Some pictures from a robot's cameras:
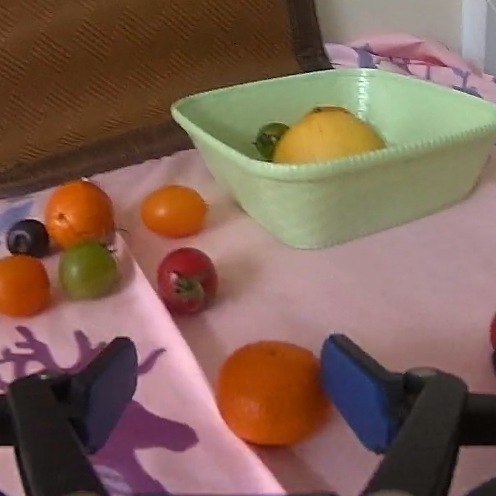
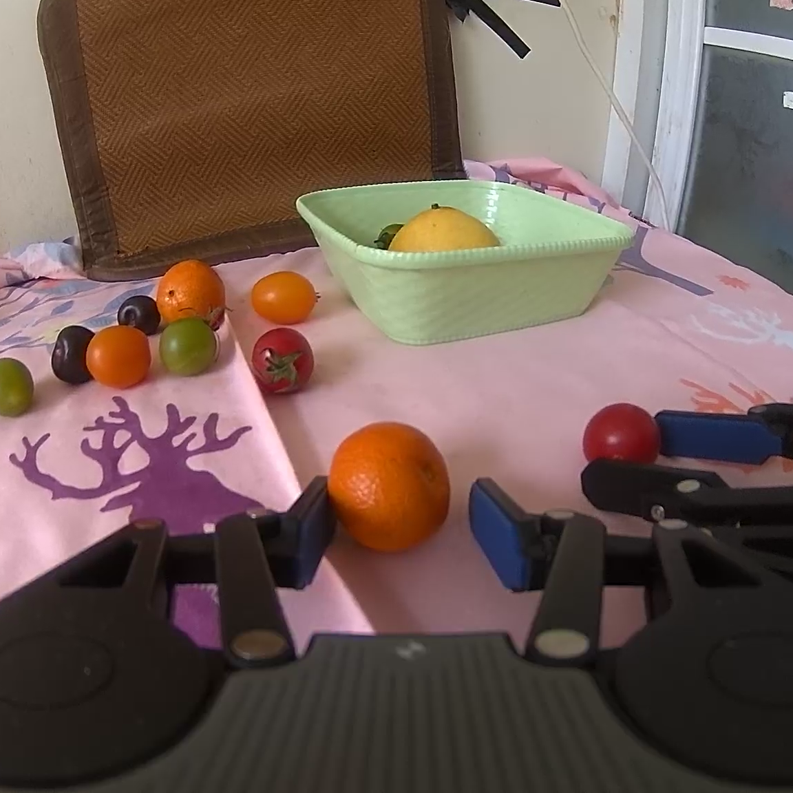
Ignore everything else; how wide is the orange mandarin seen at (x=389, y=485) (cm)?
3.4
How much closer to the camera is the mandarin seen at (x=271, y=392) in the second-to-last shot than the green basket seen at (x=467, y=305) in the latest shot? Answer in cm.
9.5
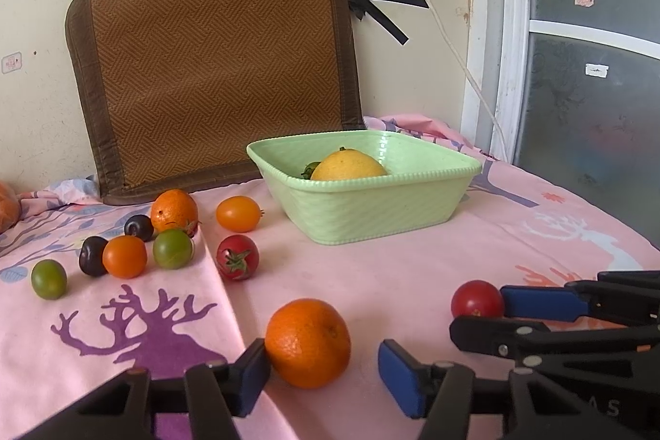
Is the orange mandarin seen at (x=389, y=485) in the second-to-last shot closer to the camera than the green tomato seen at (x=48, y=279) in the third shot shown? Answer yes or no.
Yes.
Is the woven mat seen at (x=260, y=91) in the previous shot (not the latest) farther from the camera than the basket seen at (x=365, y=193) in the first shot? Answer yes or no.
Yes.
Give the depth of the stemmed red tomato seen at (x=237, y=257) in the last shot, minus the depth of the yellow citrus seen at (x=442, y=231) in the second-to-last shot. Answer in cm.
-3.7
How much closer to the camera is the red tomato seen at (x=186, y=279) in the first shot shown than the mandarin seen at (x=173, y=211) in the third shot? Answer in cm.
3.6
